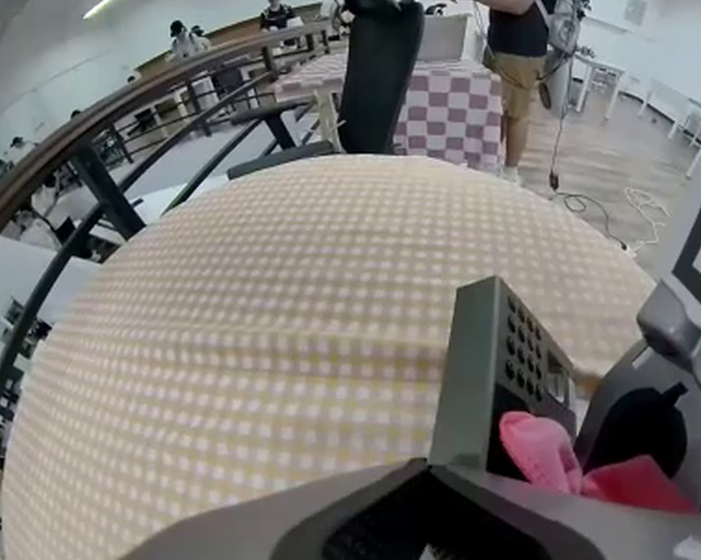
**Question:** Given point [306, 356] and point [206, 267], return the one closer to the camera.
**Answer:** point [306, 356]

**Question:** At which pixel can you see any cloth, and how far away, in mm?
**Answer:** [546, 455], 77 mm

